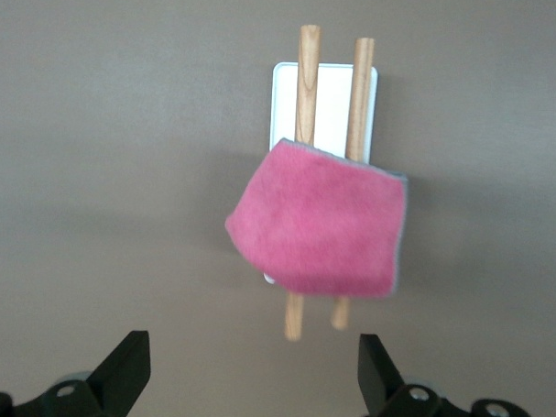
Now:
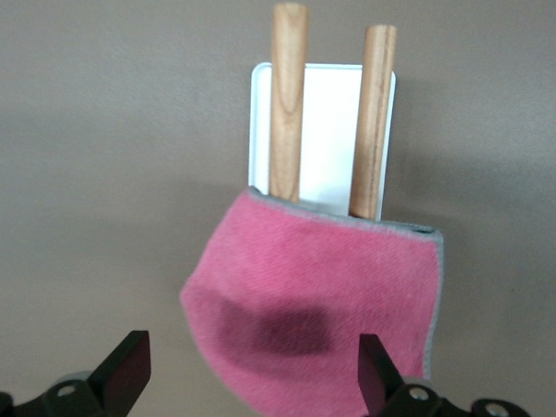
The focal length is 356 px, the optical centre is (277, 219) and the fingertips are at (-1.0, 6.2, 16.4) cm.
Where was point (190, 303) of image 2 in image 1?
[234, 225]
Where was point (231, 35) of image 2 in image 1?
[257, 42]
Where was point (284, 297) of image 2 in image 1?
[305, 205]
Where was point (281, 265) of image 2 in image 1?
[303, 184]
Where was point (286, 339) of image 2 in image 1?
[306, 235]
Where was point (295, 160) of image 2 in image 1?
[312, 120]
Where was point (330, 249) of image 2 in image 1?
[333, 178]
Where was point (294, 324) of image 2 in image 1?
[311, 225]
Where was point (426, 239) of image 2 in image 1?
[395, 178]
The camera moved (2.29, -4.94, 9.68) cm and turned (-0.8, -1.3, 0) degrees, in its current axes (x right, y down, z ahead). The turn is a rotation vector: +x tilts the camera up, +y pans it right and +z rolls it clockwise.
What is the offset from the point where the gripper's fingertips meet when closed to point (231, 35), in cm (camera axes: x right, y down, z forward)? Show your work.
Same point in image 1: (257, 42)
Lens distortion: small
Corrected for the turn = (257, 42) rotated by (0.8, 1.3, 0) degrees = (265, 36)
Disparity in x = 265 - 231 = 34 px
Pixels from centre = 265 - 277 = -12 px
Depth = (focal length * move right - pixels from centre * move ahead) / disparity = (356 * 2.29 - (-12) * 9.68) / 34 = (815.24 - (-116.16)) / 34 = 931.4 / 34 = 27.4 cm
Right of the camera: about -3.6 cm
Down from the camera: about -14.3 cm
Offset = (right, down, depth) - fingertips = (-3.6, -14.3, 27.4) - (-1.0, 6.2, 16.4) = (-2.6, -20.5, 11.0) cm
If I closed now, would that point be between the fingertips? no
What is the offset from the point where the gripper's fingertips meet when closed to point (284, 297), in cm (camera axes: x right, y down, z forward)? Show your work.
Same point in image 1: (305, 205)
Lens distortion: small
Corrected for the turn = (305, 205) rotated by (0.8, 1.3, 0) degrees = (313, 200)
Disparity in y = 200 - 297 = -97 px
Pixels from centre = 200 - 219 = -19 px
Depth = (focal length * move down - pixels from centre * move ahead) / disparity = (356 * (-4.94) - (-19) * 9.68) / (-97) = (-1758.64 - (-183.92)) / (-97) = -1574.72 / (-97) = 16.2 cm
Right of the camera = (x - centre x) * depth / focal length = (284 - 277) * 16.2 / 356 = 0.3 cm
Down from the camera = (y - centre y) * depth / focal length = (297 - 219) * 16.2 / 356 = 3.5 cm
Offset = (right, down, depth) - fingertips = (0.3, 3.5, 16.2) - (-1.0, 6.2, 16.4) = (1.3, -2.7, -0.2) cm
If I closed now, would that point be between the fingertips? no
